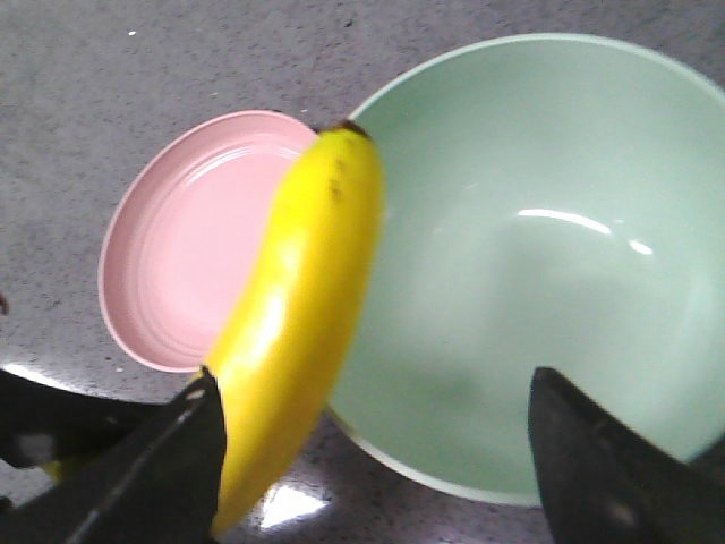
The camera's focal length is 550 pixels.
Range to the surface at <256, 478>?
181 millimetres, roughly.
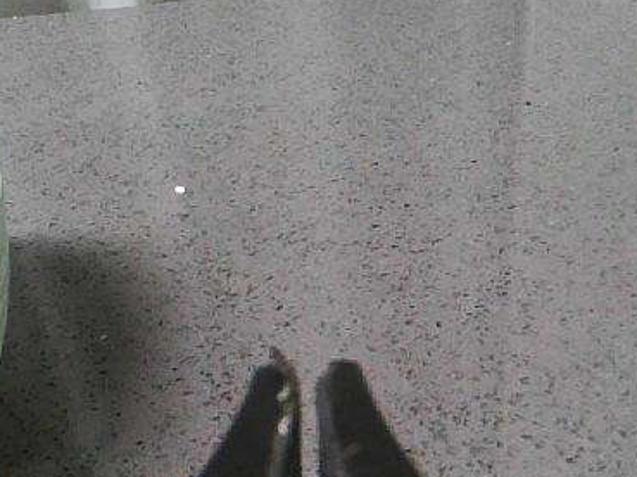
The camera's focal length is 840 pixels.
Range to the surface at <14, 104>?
501 millimetres, roughly.
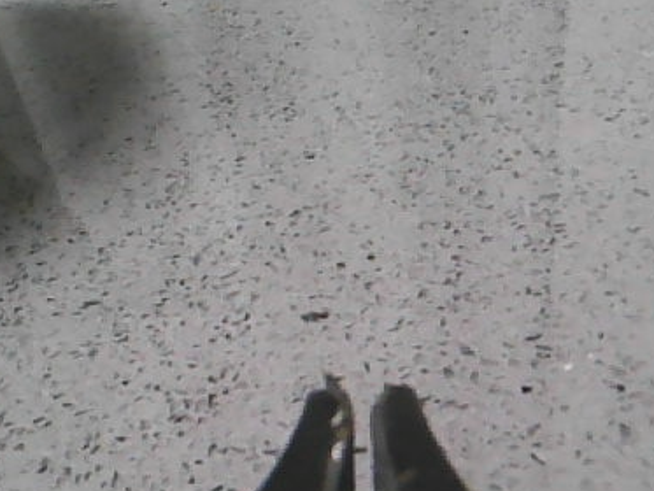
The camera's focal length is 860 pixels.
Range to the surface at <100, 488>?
164 millimetres, roughly.
